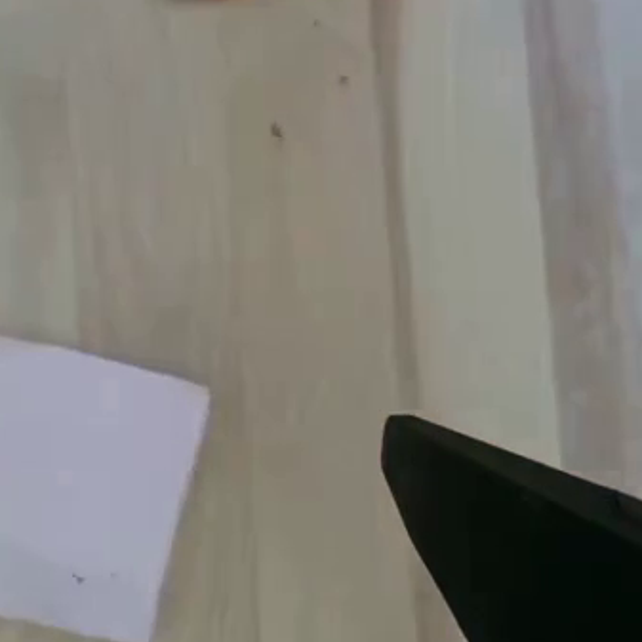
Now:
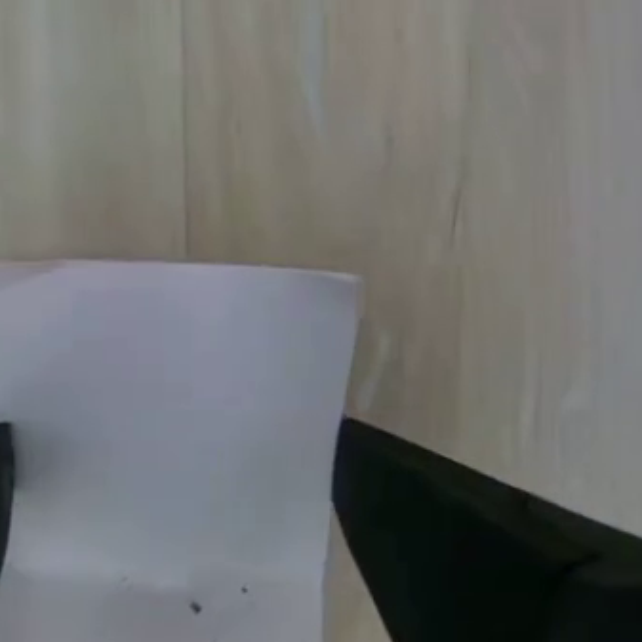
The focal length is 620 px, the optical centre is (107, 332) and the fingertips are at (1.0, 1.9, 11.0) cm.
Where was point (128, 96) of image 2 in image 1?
[43, 239]
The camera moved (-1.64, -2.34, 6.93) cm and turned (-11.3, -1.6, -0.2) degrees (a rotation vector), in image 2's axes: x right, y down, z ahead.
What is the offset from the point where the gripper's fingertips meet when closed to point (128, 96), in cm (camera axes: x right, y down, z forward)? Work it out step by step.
In image 1: (43, 239)
Lens distortion: small
Corrected for the turn = (43, 239) rotated by (11.3, 1.6, 0.2) degrees = (58, 109)
Parallax in x = 58 - 128 = -70 px
Pixels from centre = 58 - 107 = -49 px
Depth = (focal length * move right - pixels from centre * move ahead) / parallax = (620 * (-1.64) - (-49) * 6.93) / (-70) = (-1016.8 - (-339.57)) / (-70) = -677.23 / (-70) = 9.7 cm
Right of the camera = (x - centre x) * depth / focal length = (128 - 107) * 9.7 / 620 = 0.3 cm
Down from the camera = (y - centre y) * depth / focal length = (96 - 332) * 9.7 / 620 = -3.7 cm
From the fingertips = (right, down, depth) - fingertips = (0.3, -3.7, 9.7) - (1.0, 1.9, 11.0) = (-0.7, -5.6, -1.3) cm
Between the fingers? no
